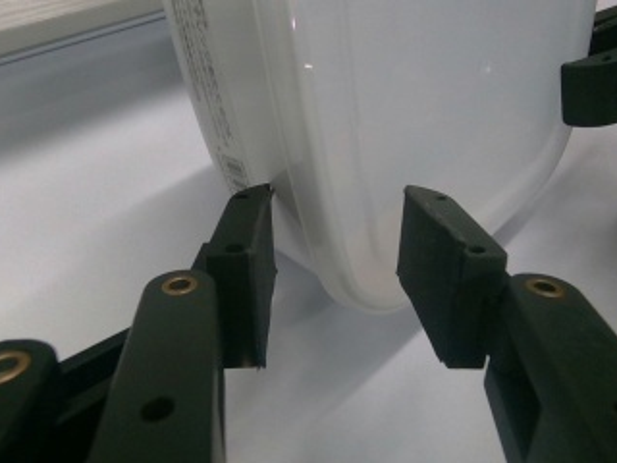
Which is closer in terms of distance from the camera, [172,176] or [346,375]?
[346,375]

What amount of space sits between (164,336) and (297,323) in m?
0.090

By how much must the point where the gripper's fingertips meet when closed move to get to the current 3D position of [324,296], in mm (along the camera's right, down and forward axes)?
(-4, 22, 43)

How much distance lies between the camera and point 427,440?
138 mm

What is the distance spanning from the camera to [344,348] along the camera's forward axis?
14.6 centimetres

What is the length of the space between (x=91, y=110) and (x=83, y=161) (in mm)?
25

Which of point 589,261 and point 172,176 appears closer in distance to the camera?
point 172,176

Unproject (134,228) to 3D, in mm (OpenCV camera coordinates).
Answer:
(-62, -1, 150)

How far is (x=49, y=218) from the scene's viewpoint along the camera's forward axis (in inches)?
5.68

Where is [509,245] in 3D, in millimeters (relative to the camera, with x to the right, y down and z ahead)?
(90, 7, 187)

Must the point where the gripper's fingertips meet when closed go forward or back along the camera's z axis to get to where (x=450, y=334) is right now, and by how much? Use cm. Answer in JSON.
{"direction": "back", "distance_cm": 3.2}

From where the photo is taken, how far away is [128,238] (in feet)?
0.484

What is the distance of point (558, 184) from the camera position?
214 mm

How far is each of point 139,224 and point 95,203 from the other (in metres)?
0.018

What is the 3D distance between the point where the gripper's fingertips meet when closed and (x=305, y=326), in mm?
49

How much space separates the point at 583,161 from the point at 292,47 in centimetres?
21.1

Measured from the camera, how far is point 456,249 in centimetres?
7.7

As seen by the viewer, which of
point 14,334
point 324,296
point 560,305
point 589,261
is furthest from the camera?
point 589,261

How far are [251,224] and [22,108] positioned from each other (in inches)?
5.30

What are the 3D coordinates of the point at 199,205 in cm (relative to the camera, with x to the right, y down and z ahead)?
(-4.2, -1.0, 16.1)

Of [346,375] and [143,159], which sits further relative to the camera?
[143,159]

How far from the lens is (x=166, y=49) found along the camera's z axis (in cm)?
19.5

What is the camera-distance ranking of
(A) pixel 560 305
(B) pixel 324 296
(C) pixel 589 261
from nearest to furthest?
(A) pixel 560 305, (B) pixel 324 296, (C) pixel 589 261

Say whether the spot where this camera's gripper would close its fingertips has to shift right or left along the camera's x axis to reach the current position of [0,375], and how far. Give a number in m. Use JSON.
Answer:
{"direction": "left", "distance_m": 0.051}

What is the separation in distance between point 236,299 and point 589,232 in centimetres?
19.6

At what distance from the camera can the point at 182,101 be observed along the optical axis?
7.20 inches

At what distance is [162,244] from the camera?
150 millimetres
